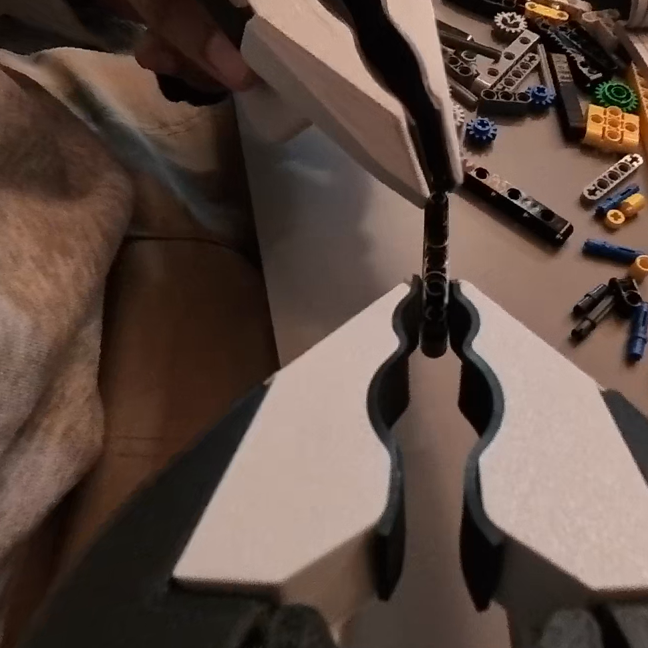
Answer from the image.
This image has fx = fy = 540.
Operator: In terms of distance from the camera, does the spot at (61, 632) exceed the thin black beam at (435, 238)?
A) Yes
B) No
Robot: B) No
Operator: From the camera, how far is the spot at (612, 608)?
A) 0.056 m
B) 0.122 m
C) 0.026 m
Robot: A) 0.056 m
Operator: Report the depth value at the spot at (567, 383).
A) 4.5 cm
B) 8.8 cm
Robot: B) 8.8 cm
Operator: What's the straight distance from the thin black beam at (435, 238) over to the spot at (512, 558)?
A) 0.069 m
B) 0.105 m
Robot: B) 0.105 m
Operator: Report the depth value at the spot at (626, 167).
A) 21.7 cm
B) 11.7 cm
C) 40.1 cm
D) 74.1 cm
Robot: A) 21.7 cm
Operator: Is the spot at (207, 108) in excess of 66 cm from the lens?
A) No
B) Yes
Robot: A) No
